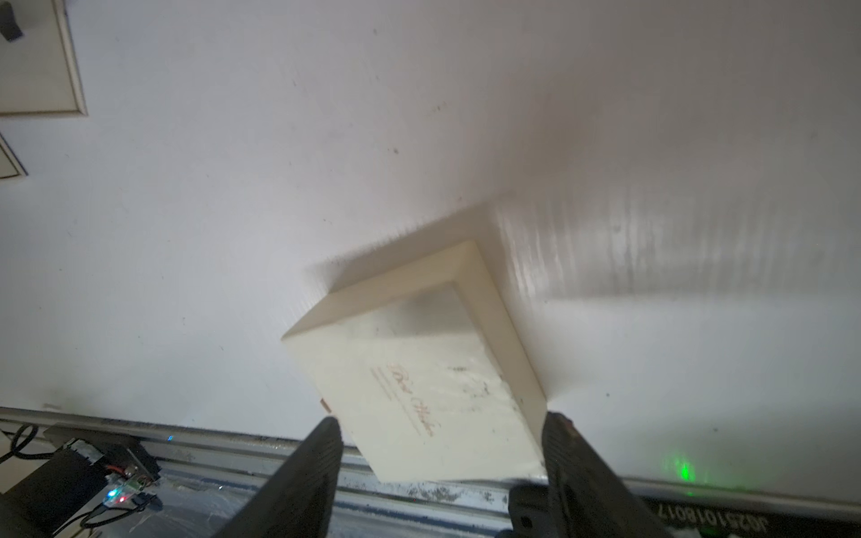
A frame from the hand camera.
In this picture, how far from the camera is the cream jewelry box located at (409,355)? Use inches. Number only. 4.7
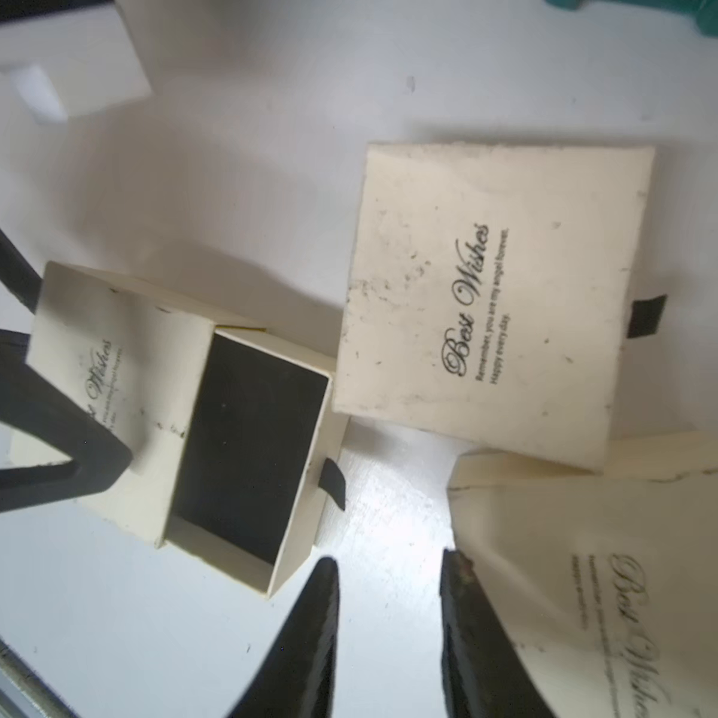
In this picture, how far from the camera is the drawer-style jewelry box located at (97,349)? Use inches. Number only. 5.7
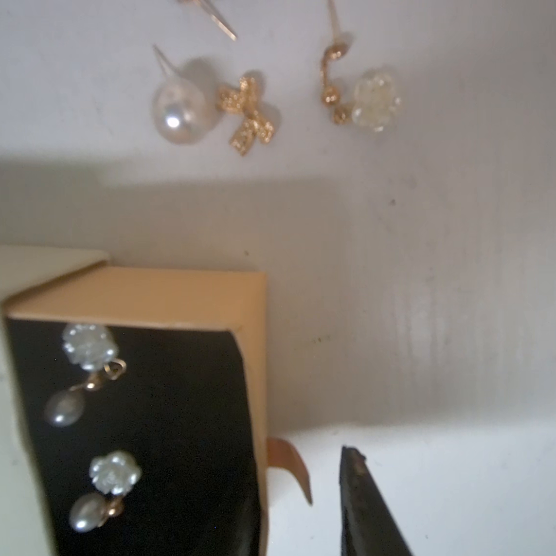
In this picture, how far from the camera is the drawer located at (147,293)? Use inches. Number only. 3.0
